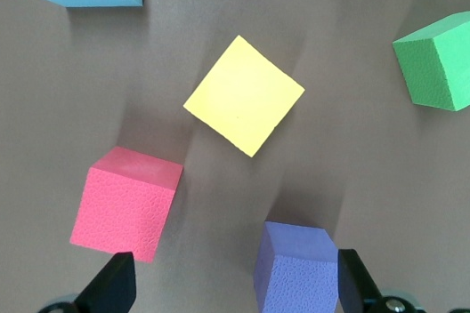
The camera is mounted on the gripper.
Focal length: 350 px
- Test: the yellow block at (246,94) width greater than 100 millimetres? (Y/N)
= N
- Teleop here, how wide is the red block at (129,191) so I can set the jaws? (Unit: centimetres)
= 5.9
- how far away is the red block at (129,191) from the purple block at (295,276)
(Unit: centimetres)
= 14.2
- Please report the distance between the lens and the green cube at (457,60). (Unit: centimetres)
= 25.0
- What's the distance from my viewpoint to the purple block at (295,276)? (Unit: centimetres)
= 26.9
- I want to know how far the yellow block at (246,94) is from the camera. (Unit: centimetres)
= 23.8
